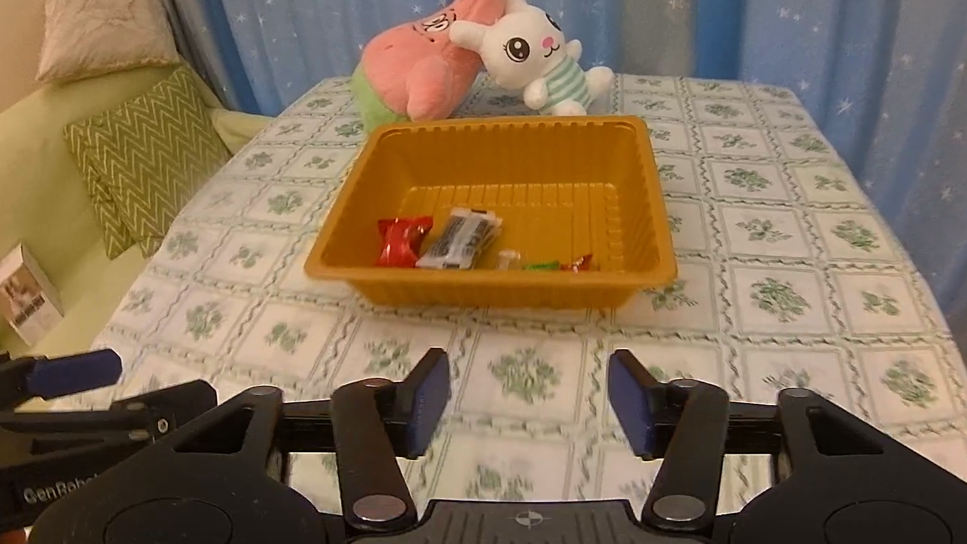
Once the picture is rotated 180 degrees, which would have the smaller top-origin y pixel value, the white rabbit or the red candy at <402, 235>?
the red candy
A scan reads the image's pixels row by row starting from the top. Which does it reach first, the red candy at <402, 235> or the white rabbit?
the white rabbit
